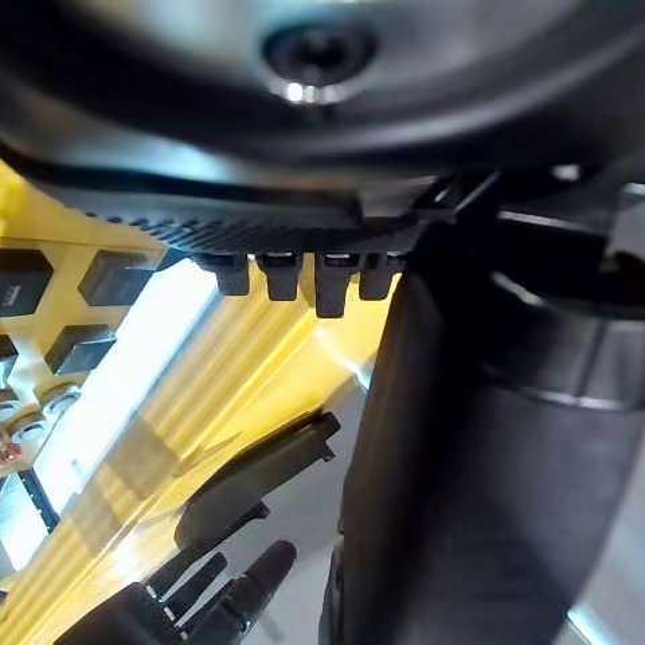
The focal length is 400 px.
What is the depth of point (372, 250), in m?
0.078
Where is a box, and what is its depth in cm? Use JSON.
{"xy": [3, 282], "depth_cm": 64.0}
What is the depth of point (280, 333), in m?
0.223
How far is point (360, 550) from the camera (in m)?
0.068
